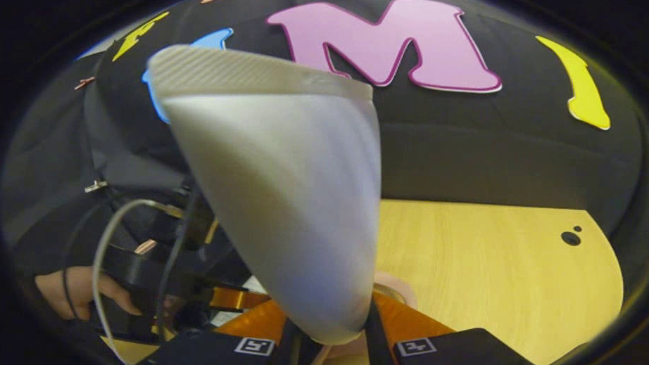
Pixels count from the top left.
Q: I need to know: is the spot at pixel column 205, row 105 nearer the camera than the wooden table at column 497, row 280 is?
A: Yes
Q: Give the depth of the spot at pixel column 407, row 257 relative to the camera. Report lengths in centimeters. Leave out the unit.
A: 31.2
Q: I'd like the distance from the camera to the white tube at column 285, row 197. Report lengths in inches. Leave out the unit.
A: 2.0
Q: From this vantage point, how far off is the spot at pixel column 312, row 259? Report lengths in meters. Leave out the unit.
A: 0.058
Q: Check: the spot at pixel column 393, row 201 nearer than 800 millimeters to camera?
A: Yes
